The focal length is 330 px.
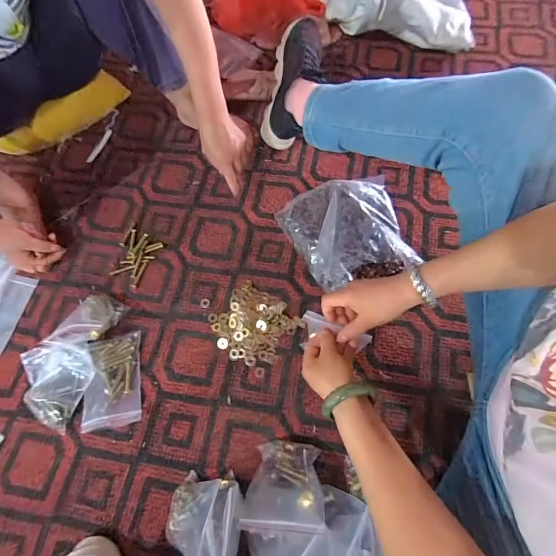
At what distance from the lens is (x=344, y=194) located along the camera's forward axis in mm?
591

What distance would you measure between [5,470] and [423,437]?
2.164ft

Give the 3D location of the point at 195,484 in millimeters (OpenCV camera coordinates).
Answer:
(-121, 302, 484)

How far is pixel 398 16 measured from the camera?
0.740m

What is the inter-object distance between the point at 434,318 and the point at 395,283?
0.212 meters

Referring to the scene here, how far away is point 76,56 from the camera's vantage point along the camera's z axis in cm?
63.1

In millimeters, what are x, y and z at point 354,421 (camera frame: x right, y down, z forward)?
(86, 161, 369)

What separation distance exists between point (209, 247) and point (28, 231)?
33.1cm

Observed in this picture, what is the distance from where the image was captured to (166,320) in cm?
59.9

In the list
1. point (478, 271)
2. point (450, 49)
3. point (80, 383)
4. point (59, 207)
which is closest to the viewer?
point (478, 271)

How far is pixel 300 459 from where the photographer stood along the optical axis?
47.4 centimetres

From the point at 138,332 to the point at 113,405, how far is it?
12.3cm

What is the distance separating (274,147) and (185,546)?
70.8cm

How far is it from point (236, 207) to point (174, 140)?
23.9cm

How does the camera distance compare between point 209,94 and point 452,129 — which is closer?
point 452,129

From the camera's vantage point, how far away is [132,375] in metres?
0.559

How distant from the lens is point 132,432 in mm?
538

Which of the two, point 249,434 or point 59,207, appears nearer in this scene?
point 249,434

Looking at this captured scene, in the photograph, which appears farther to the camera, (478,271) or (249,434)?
(249,434)

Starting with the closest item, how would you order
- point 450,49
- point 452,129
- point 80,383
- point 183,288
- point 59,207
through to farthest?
point 452,129 < point 80,383 < point 183,288 < point 59,207 < point 450,49

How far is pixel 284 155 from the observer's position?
71.1cm

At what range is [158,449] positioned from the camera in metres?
0.525

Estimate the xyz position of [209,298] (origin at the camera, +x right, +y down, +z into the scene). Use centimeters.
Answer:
(-12.6, 3.8, 60.9)
